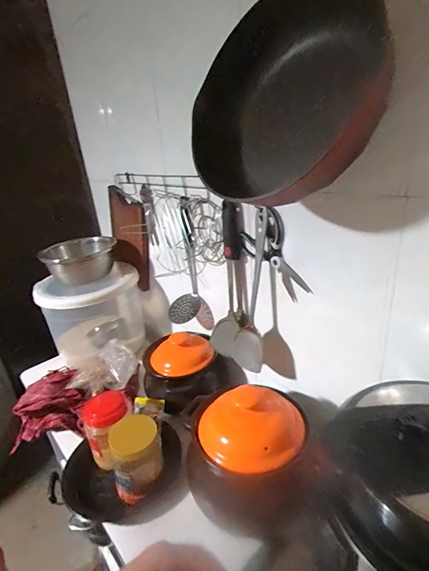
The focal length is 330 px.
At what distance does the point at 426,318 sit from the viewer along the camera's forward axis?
0.626 meters

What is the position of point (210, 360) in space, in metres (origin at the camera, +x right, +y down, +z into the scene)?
(-0.010, 0.195, 0.856)

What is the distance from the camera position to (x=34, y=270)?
1636 millimetres

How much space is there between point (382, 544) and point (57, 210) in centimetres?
129.0

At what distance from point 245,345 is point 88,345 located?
62.8cm

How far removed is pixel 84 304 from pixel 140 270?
9.51 inches

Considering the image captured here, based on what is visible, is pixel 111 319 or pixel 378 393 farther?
pixel 111 319

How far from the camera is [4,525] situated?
1.409 meters

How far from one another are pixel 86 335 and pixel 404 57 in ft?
3.608

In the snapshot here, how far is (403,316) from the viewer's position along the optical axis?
641 millimetres

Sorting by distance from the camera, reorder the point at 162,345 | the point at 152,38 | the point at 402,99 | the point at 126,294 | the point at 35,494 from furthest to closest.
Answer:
the point at 35,494 > the point at 126,294 > the point at 162,345 > the point at 152,38 > the point at 402,99

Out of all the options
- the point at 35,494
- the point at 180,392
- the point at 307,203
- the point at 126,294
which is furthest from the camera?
the point at 35,494

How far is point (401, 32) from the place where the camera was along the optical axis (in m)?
0.384

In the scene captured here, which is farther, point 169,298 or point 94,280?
point 169,298

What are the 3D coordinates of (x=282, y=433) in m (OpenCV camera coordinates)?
(0.116, 0.253, 0.567)

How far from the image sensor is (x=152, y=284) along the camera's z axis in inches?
47.07

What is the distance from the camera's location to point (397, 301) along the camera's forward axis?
639 millimetres

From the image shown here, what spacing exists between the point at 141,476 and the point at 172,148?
3.908 ft

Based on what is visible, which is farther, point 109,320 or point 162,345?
point 109,320

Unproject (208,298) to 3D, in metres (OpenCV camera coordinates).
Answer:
(-0.019, 0.038, 1.008)

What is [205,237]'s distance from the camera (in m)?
0.841

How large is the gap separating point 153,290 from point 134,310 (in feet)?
0.356

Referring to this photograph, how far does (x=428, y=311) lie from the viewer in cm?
62.1
